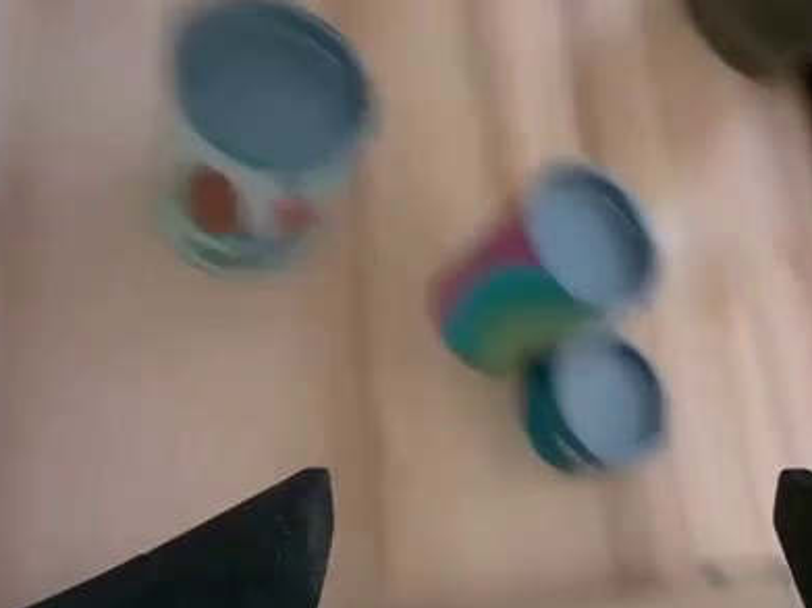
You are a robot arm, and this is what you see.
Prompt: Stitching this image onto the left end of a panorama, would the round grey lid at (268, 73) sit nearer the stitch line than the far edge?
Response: no

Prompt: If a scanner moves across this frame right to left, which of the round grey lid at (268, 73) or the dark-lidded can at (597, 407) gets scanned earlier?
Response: the dark-lidded can

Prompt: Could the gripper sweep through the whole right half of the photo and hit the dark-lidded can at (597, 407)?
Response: yes

